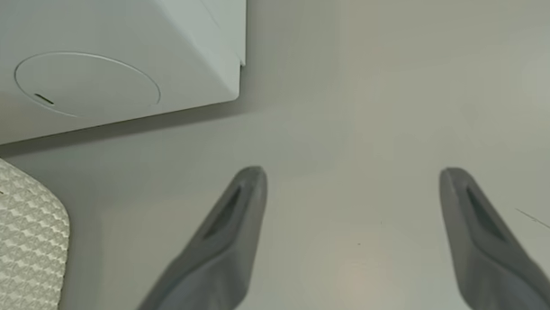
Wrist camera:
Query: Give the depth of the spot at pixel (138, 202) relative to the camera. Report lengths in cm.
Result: 45.9 centimetres.
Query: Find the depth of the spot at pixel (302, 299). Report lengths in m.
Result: 0.356 metres.
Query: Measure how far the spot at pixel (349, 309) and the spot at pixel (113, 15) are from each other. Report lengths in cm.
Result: 27.9 centimetres.
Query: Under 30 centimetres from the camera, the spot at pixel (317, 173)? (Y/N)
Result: N.
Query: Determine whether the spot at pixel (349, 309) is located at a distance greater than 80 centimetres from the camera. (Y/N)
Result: N.
